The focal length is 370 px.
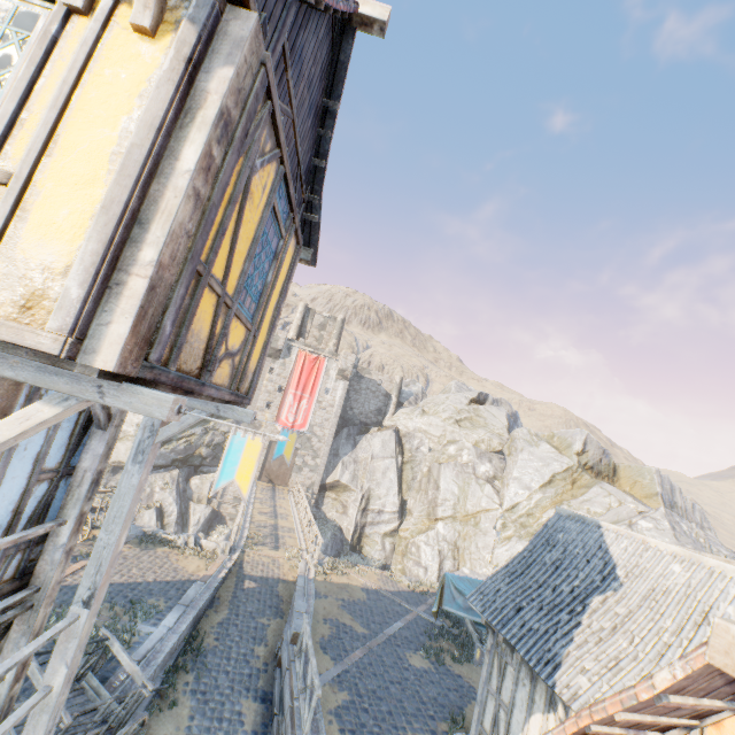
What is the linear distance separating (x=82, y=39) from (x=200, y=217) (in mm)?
1373

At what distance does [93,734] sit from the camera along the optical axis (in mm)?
6711

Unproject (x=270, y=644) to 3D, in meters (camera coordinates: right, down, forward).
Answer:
(-3.44, 9.83, 13.03)

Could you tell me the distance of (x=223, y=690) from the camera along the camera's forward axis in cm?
1087

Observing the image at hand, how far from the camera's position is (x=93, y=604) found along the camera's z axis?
15.9 feet

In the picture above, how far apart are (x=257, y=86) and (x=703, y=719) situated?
22.7 feet

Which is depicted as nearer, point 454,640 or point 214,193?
point 214,193

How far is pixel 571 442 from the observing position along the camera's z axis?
32750 millimetres

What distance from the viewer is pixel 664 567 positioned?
784cm

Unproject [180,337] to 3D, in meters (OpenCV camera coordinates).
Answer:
(-1.58, -0.26, 3.12)

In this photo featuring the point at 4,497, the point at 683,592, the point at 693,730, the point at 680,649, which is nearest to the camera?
the point at 693,730

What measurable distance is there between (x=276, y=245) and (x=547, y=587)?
1005cm

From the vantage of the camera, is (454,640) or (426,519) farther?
(426,519)

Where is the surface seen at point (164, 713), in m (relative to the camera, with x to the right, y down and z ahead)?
(-5.38, 9.19, 9.76)

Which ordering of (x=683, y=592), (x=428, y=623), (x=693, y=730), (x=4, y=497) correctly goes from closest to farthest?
(x=693, y=730)
(x=4, y=497)
(x=683, y=592)
(x=428, y=623)

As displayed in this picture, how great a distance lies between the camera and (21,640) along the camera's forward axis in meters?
4.70

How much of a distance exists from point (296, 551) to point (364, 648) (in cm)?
793

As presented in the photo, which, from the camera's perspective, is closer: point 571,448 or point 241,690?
point 241,690

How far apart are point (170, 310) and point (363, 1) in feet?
18.6

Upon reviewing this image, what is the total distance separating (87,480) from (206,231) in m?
4.21

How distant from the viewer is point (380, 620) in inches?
590

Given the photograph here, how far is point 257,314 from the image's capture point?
513 cm

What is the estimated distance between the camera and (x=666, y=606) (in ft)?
23.6
